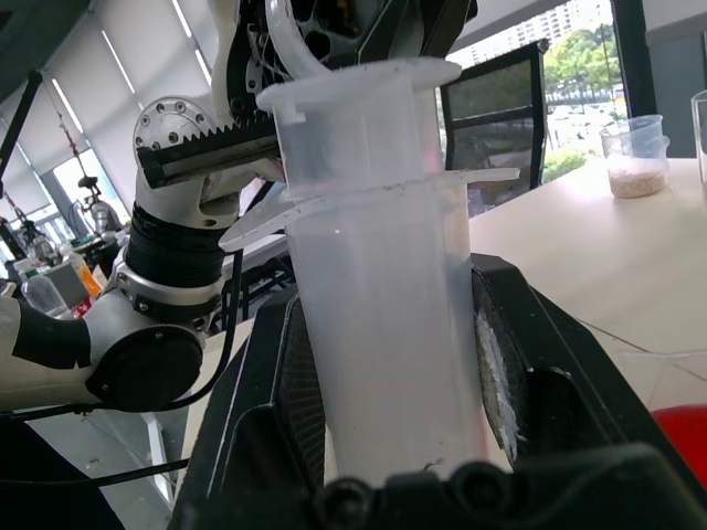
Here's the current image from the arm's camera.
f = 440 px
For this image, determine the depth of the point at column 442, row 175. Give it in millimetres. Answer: 73 millimetres.
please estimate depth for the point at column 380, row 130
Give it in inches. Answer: 2.8 inches.
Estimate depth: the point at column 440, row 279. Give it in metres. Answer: 0.075 metres.
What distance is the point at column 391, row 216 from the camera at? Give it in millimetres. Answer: 71 millimetres.
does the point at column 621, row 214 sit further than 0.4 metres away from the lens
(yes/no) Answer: Yes.
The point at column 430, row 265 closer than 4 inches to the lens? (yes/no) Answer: Yes.
